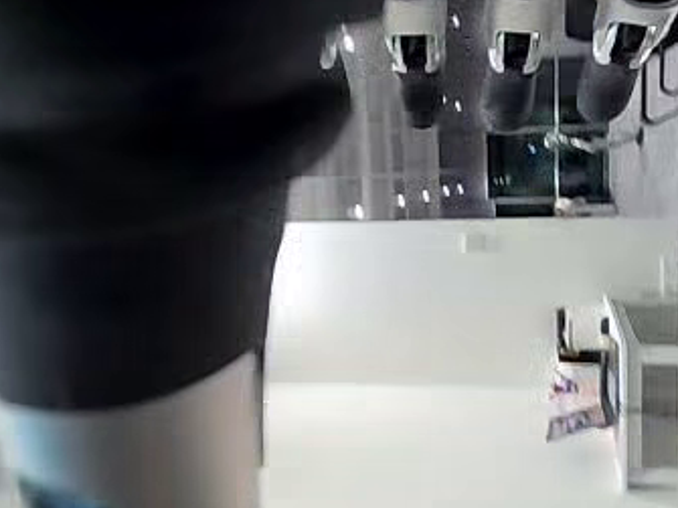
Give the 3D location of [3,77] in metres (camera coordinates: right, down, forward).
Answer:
(-0.025, -0.014, 0.050)

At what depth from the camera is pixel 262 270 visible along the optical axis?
71 millimetres

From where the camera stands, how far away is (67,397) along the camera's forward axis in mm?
67

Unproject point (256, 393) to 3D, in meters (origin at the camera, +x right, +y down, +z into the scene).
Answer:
(-0.010, 0.017, 0.078)

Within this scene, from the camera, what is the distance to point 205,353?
69 mm

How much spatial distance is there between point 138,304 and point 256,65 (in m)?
0.03

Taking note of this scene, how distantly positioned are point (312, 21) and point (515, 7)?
104mm

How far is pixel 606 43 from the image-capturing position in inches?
5.68

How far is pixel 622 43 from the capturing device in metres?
0.14

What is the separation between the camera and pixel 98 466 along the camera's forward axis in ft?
0.23

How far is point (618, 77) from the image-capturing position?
15.3cm

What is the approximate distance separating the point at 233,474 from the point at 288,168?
3.9 centimetres

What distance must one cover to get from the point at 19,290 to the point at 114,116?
0.77 inches

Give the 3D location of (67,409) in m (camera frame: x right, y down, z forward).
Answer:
(-0.027, 0.016, 0.068)

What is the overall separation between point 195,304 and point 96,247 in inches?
0.46

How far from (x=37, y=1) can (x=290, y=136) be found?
2.4 centimetres

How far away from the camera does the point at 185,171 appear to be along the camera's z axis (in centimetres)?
5.8

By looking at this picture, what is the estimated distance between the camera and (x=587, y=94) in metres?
0.16
